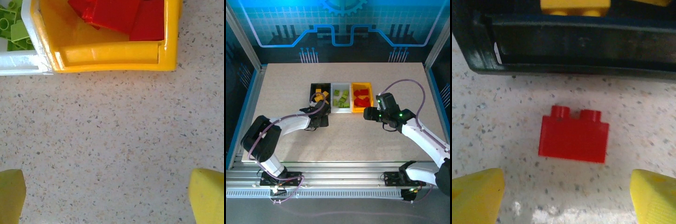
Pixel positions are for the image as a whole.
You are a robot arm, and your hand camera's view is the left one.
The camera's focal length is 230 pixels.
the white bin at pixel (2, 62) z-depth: 24.9 cm
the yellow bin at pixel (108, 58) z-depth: 21.4 cm
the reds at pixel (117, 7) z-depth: 20.1 cm
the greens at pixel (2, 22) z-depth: 25.7 cm
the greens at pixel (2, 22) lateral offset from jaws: Left by 11.5 cm
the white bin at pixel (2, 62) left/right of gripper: Left
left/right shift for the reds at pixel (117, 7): Right by 1.0 cm
